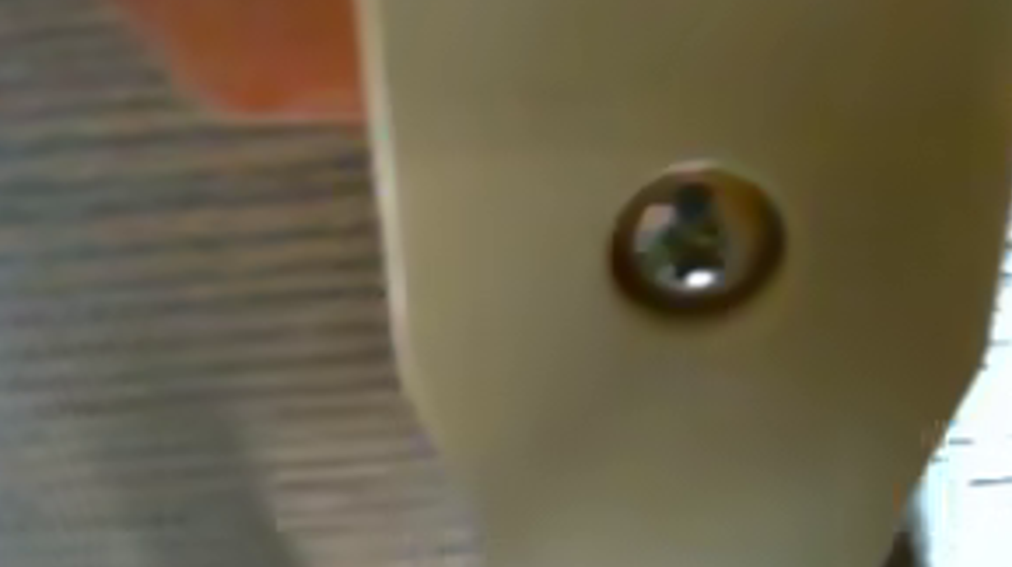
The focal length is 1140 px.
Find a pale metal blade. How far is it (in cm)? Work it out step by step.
Position in the image: (702, 477)
Edges: (397, 329), (985, 329)
Apparent size = 985 - 397 = 588 px
Real size ≈ 3.2 cm
Distance from the camera = focal length * real size / apparent size = 1140 * 3.2 / 588 = 6.2 cm
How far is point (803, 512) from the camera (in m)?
0.07
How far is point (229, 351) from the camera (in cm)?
8.2
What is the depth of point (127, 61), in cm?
7.3
